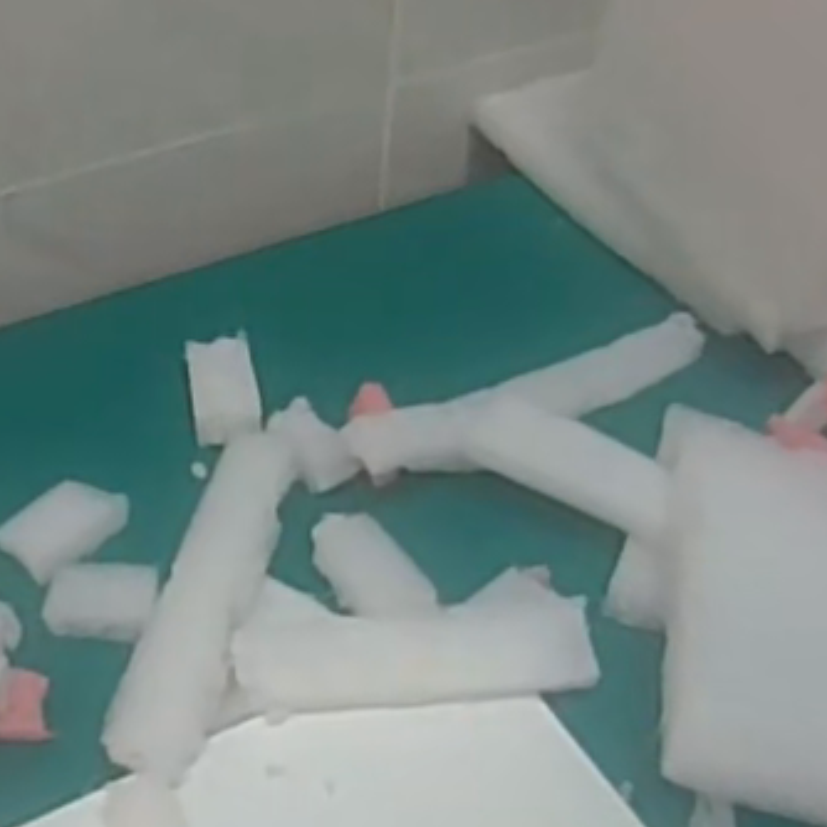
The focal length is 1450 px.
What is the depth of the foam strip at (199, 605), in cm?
57.9
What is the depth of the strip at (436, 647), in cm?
56.8
